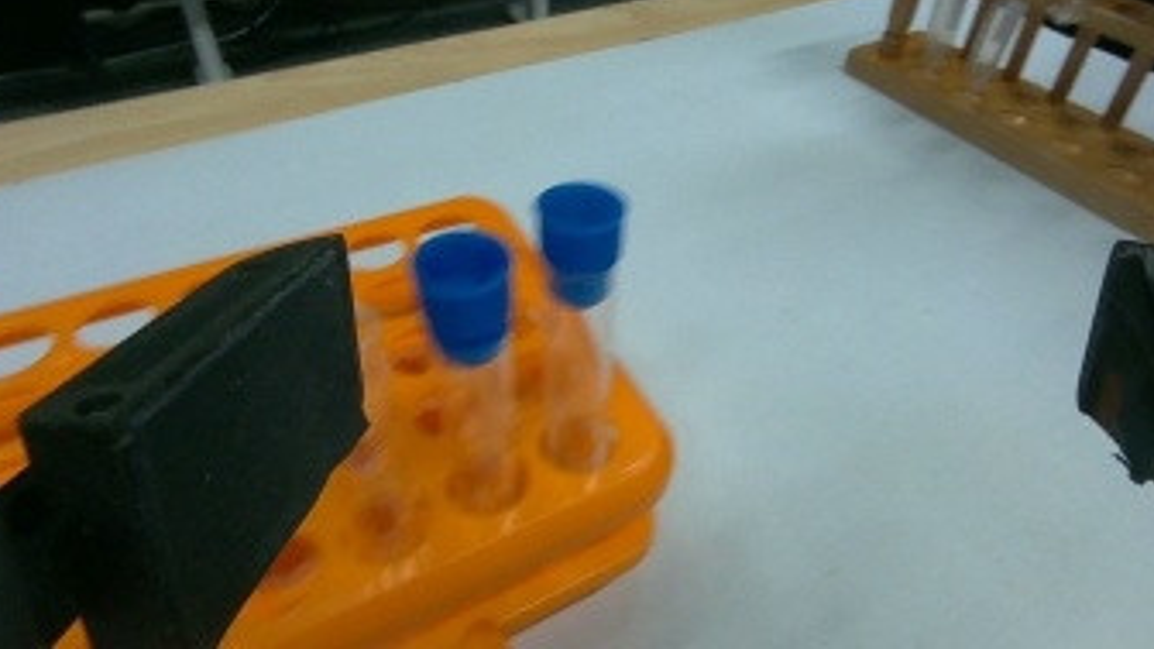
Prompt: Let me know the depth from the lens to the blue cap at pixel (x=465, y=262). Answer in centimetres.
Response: 12.3 cm

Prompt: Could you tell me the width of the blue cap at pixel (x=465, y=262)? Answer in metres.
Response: 0.013 m

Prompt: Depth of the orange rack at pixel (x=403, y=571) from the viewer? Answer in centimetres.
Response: 14.9 cm

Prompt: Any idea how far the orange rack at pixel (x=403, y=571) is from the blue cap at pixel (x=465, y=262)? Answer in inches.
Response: 2.8 in

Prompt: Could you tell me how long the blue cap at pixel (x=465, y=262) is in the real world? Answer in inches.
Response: 0.9 in

